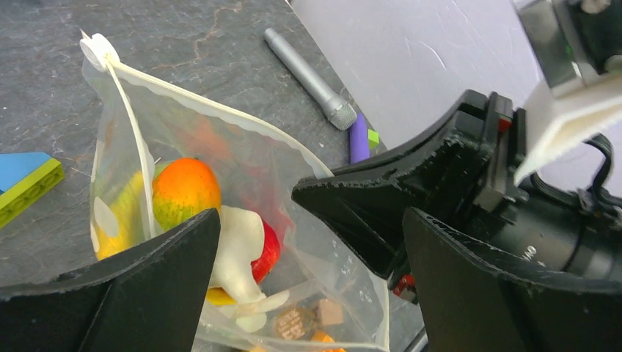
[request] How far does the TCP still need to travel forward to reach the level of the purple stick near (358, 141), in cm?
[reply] Around 31.8 centimeters.
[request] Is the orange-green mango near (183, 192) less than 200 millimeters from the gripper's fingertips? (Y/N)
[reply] Y.
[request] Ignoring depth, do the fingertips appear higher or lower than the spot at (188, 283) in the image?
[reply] Higher.
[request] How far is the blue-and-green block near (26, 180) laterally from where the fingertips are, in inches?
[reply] Left: 10.4 inches.
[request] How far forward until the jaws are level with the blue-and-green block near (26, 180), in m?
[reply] Around 0.103 meters.
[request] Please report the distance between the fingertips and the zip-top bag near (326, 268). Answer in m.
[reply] Around 0.109 meters.
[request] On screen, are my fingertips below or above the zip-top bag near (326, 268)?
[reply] Above.
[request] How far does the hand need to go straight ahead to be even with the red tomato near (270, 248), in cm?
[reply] Around 5.0 centimeters.
